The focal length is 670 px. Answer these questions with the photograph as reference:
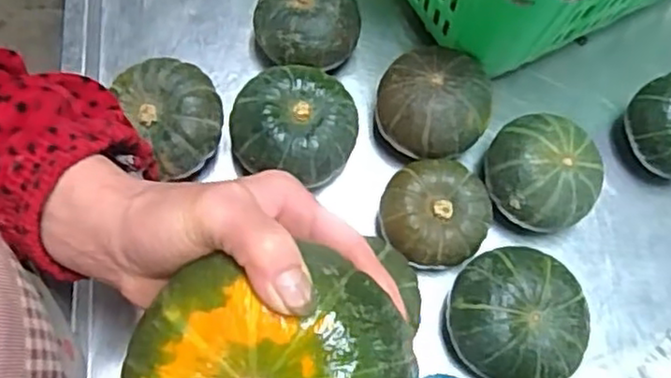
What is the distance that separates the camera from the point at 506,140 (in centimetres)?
54.0

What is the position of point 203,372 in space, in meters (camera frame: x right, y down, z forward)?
(-0.050, 0.068, 0.257)

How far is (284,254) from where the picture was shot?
0.251m

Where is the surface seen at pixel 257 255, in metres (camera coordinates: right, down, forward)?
(-0.029, 0.024, 0.249)

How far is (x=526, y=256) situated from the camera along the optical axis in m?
0.507

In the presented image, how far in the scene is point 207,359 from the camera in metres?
0.258

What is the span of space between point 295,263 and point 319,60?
342 millimetres

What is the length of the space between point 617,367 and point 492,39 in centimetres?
27.9

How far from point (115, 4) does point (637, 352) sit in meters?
0.553

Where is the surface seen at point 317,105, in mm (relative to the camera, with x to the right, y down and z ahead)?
(-15, -69, 535)

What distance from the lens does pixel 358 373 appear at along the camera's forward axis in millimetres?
253

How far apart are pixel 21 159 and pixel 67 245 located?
47 mm

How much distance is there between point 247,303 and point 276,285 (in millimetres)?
17

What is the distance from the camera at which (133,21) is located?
0.626m

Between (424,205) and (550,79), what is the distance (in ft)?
0.704

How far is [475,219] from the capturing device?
1.716ft

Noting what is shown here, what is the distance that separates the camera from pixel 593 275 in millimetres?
570

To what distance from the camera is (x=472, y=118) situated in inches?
21.40
